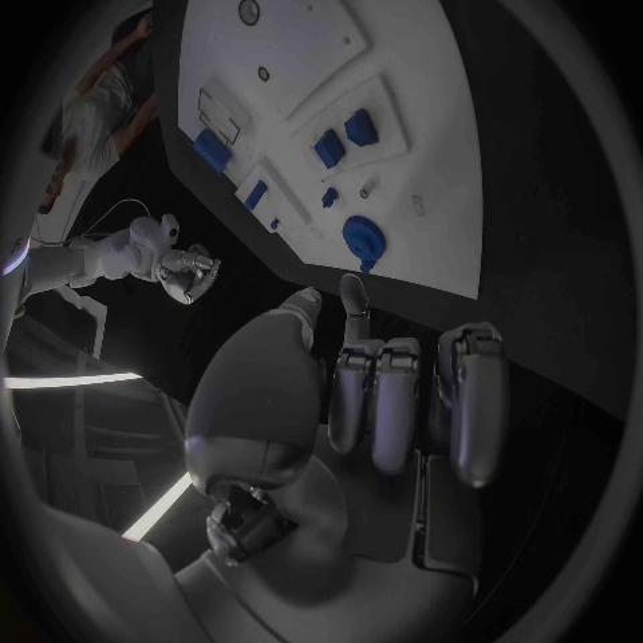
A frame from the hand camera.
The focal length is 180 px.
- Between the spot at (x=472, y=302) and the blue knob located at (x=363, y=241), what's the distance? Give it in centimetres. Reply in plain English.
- Straight line: 15.6 cm.
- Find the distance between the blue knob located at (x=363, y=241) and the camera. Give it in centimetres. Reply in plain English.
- 21.2 cm from the camera.
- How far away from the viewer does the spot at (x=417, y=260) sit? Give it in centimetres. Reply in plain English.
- That's 20.3 cm.
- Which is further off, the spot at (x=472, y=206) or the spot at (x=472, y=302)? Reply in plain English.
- The spot at (x=472, y=302), by depth.
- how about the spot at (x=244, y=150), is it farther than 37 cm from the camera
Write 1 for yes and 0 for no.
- 0
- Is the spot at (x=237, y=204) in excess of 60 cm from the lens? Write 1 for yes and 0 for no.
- 0
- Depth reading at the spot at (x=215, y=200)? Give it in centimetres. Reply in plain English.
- Close to 46.0 cm.
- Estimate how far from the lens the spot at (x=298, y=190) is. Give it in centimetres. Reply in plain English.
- Estimated at 22.9 cm.
